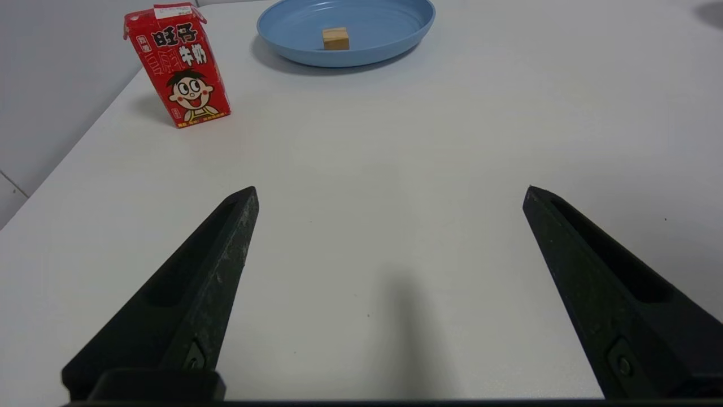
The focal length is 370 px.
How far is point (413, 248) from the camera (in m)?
0.214
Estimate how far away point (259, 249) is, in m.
0.221
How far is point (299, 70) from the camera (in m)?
0.381
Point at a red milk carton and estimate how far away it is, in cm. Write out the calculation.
Pixel: (177, 65)
Opposite edges: (146, 72), (213, 54)
Size in the image = sqrt((213 - 146)^2 + (72 - 54)^2) = 69 px
True size ≈ 5.2 cm
Distance from the camera = focal length * true size / size in the image = 370 * 5.2 / 69 = 27.9 cm
